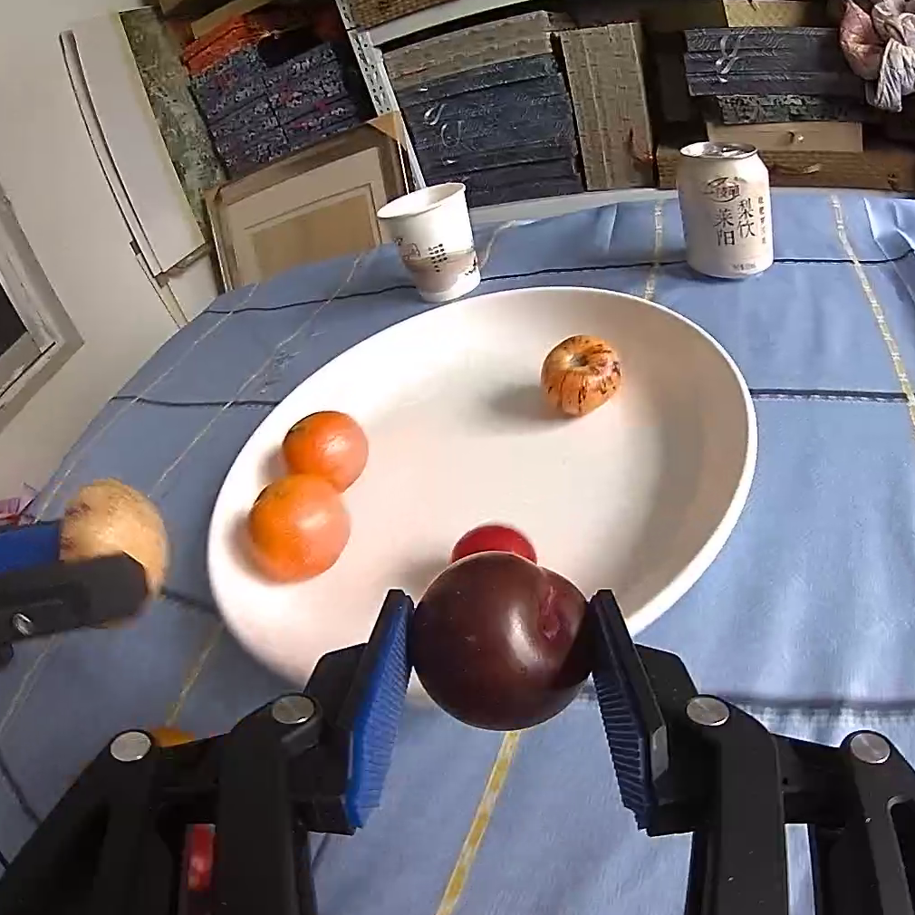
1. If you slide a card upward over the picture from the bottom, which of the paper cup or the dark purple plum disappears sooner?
The dark purple plum
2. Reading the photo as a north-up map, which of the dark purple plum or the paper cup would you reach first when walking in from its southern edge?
The dark purple plum
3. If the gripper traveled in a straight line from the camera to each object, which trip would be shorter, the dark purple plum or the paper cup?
The dark purple plum
